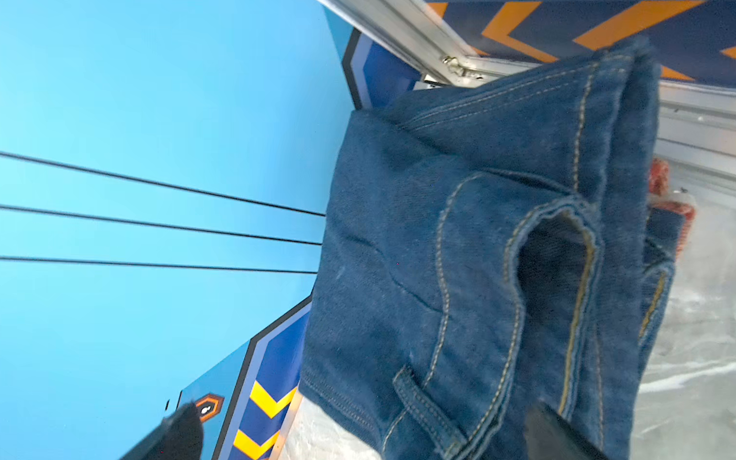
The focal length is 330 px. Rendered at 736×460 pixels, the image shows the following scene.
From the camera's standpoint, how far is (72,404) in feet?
0.990

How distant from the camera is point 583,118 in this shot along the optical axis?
132 mm

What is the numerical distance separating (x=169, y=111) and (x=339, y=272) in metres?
0.177

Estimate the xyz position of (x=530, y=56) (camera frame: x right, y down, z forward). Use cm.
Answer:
(14.8, -14.7, 30.0)

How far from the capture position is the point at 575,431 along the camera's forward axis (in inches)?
3.08

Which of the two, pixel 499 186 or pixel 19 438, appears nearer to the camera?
pixel 499 186

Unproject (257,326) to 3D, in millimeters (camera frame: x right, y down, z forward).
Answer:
(-135, 111, 394)

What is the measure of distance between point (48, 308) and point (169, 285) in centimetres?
8.5

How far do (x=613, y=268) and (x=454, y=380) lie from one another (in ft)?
0.276

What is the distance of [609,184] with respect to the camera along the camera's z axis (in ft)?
0.410

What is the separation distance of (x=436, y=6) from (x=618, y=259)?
0.254 metres

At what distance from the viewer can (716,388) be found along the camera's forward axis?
0.172 meters

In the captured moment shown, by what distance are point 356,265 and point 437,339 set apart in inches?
3.66

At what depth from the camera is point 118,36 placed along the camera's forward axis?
0.710 feet

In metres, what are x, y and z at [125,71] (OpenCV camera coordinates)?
(-0.170, -0.104, 0.226)

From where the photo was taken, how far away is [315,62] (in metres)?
0.302

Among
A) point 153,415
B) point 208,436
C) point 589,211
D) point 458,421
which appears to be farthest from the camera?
point 208,436

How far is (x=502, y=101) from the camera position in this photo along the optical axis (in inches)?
6.56

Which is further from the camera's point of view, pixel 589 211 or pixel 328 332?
pixel 328 332

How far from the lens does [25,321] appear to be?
253 millimetres

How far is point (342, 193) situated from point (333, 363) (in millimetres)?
124

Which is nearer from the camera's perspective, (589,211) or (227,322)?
(589,211)

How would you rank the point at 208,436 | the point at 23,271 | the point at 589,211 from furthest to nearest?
the point at 208,436 → the point at 23,271 → the point at 589,211
